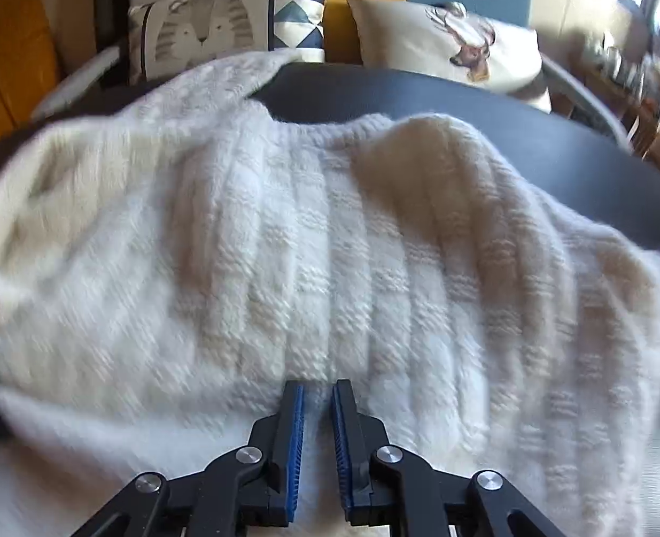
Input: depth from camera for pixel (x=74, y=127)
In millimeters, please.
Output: Approx. 168 mm
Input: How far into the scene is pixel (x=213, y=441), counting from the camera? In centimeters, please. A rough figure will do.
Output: Approx. 10 cm
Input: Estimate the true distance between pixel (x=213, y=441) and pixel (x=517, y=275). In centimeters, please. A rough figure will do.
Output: Approx. 15 cm
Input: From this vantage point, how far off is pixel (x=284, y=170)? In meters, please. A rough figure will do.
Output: Approx. 0.19 m
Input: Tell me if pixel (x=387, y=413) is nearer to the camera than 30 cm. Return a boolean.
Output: True
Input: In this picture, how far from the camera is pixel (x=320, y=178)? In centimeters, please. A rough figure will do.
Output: Approx. 19 cm
